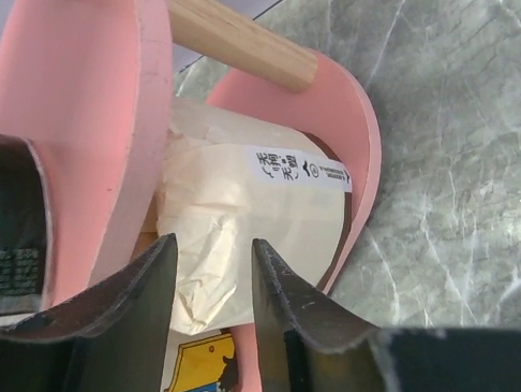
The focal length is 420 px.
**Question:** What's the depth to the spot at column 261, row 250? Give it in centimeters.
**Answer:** 12.7 centimeters

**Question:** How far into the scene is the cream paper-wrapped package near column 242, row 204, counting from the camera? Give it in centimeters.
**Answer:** 18.8 centimeters

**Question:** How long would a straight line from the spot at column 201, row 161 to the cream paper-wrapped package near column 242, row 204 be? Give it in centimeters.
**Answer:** 2.7 centimeters

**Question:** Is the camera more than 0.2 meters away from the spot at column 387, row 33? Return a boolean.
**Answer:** true

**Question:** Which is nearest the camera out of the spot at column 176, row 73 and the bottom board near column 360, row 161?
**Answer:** the bottom board near column 360, row 161

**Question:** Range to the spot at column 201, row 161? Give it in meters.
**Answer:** 0.188 meters

